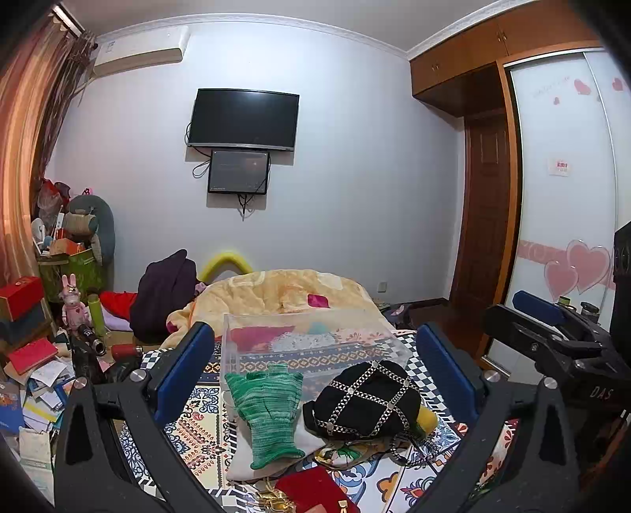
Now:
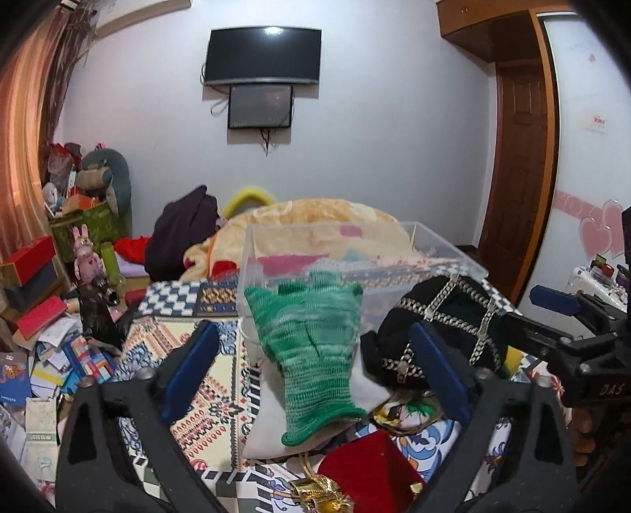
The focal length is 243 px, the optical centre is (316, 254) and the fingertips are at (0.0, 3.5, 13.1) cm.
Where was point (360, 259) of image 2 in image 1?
[322, 332]
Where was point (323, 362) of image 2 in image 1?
[274, 421]
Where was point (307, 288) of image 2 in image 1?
[265, 375]
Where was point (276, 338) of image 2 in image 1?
[245, 407]
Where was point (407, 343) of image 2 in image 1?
[334, 410]
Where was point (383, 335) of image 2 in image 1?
[319, 404]
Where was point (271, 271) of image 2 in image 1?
[244, 344]
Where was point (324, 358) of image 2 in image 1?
[275, 419]
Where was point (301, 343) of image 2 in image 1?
[260, 410]
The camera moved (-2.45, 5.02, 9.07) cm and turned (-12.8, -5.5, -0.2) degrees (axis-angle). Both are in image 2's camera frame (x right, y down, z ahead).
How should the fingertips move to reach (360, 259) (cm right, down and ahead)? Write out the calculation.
In image 1: (322, 332)
Lens distortion: too large to triangulate
Depth by eye ≈ 36.1 cm
Right of the camera ≈ 6.7 cm
Down from the camera ≈ 0.6 cm
Offset = (right, down, depth) - fingertips = (6.7, 0.6, 36.1) - (0.0, 3.5, 13.1) = (6.7, -2.9, 23.0) cm
Between the fingers? no
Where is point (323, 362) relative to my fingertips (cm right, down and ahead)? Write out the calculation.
In image 1: (274, 421)
Lens distortion: too large to triangulate
Depth by eye ≈ 13.3 cm
Right of the camera ≈ 0.4 cm
Down from the camera ≈ 6.3 cm
Offset = (right, down, depth) - fingertips = (0.4, 6.3, 13.3) - (0.0, 3.5, 13.1) = (0.4, 2.8, 0.2) cm
Between the fingers? no
